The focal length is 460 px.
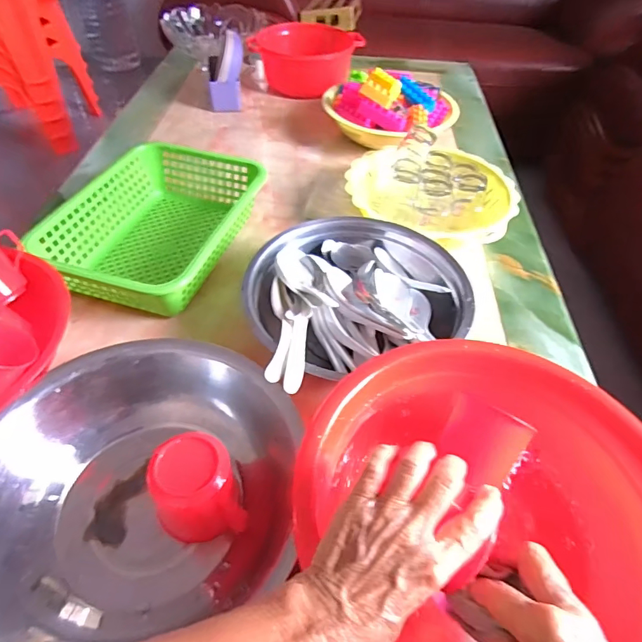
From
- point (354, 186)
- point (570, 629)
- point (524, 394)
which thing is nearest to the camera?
point (570, 629)

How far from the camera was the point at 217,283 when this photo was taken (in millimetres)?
633

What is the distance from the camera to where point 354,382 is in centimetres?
41.4

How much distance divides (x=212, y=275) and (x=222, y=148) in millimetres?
375

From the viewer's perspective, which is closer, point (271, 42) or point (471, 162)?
point (471, 162)

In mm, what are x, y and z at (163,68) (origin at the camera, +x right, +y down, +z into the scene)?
(-376, -605, 1104)

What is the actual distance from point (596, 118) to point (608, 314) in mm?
604

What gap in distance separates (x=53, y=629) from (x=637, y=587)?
0.434 meters

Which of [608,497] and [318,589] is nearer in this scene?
[318,589]

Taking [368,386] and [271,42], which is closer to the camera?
[368,386]

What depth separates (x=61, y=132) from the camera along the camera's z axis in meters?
1.816

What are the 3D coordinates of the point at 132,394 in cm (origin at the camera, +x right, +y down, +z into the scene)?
(-18.9, 7.4, 46.3)

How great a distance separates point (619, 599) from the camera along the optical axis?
349 millimetres

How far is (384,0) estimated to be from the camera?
1.615 meters

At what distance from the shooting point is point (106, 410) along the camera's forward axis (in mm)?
455

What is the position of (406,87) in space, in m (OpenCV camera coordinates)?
(0.160, -0.438, 0.866)

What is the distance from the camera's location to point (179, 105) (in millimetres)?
984

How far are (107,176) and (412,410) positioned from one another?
541 millimetres

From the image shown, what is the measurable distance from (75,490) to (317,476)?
236 millimetres

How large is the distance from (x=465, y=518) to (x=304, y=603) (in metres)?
0.109

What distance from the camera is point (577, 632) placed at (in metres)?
0.244

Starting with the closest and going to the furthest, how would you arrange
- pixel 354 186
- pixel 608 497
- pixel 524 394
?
pixel 608 497
pixel 524 394
pixel 354 186

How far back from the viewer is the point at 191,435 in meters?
0.398
